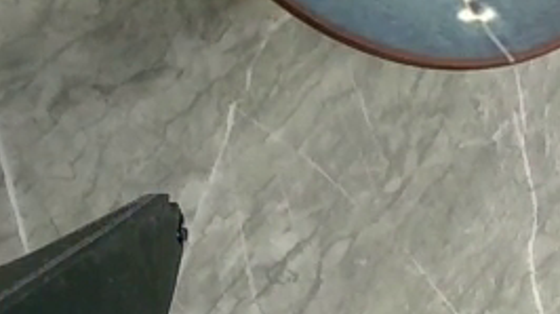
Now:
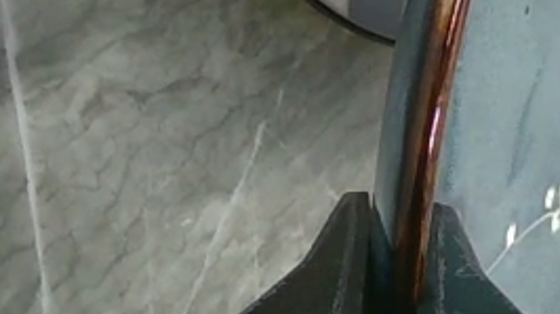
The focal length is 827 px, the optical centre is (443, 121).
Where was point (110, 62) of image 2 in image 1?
[72, 60]
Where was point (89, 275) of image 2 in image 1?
hidden
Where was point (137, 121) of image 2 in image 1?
[105, 112]
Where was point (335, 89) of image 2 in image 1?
[306, 65]
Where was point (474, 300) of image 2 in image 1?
on the gripper
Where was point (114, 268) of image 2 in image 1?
hidden
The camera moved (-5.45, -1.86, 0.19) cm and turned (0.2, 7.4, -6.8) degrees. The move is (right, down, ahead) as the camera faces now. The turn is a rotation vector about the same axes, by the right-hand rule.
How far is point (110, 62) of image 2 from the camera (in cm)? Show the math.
Match in image 1: (72, 60)
Lens distortion: small
Corrected for the turn = (72, 60) rotated by (-0.2, -7.4, 6.8) degrees = (-54, 6)
Disparity in x = -54 - 110 = -164 px
Pixels from centre = -54 - 443 = -497 px
Depth = (focal length * move right - pixels from centre * move ahead) / disparity = (827 * (-5.45) - (-497) * 0.19) / (-164) = (-4507.15 - (-94.43)) / (-164) = -4412.72 / (-164) = 26.9 cm
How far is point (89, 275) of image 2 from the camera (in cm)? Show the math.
Match in image 1: hidden, so can't triangulate
Estimated depth ≈ 26.3 cm
